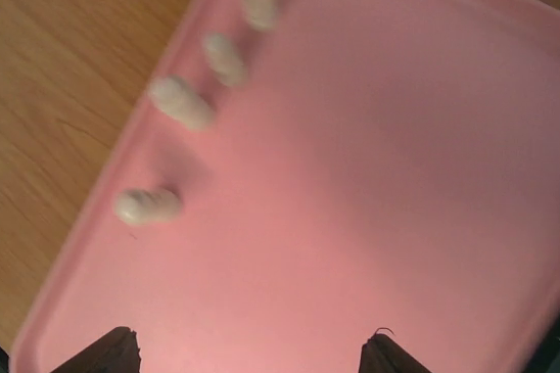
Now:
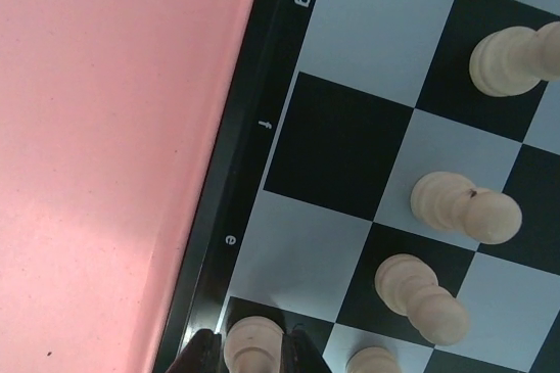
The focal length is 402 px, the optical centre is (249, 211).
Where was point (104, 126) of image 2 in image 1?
[453, 312]
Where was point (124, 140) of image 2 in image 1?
[462, 323]
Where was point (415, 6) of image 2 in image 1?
out of view
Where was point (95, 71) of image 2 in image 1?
[458, 282]
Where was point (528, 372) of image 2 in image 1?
out of view
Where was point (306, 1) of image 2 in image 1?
out of view
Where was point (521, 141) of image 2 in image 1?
out of view
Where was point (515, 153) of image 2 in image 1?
out of view
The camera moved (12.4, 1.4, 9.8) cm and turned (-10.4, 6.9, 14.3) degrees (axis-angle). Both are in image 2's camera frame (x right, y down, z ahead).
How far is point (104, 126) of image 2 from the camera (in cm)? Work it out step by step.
Match in image 1: (453, 312)
Lens distortion: small
With the camera's turn undone = (453, 312) rotated by (10.4, -6.9, -14.3) degrees = (401, 191)
Disparity in x = 401 - 104 = 297 px
Pixels from centre = 401 - 249 = 152 px
Depth = (focal length · move right - pixels from centre · move ahead) / disparity = (402 · 12.4 - 152 · 9.8) / 297 = (4984.8 - 1489.6) / 297 = 3495.2 / 297 = 11.8 cm
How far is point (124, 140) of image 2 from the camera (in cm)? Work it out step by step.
Match in image 1: (462, 323)
Lens distortion: small
With the camera's turn undone = (462, 323) rotated by (10.4, -6.9, -14.3) degrees = (410, 199)
Disparity in x = 410 - 124 = 286 px
Pixels from centre = 410 - 249 = 161 px
Depth = (focal length · move right - pixels from centre · move ahead) / disparity = (402 · 12.4 - 161 · 9.8) / 286 = (4984.8 - 1577.8) / 286 = 3407 / 286 = 11.9 cm
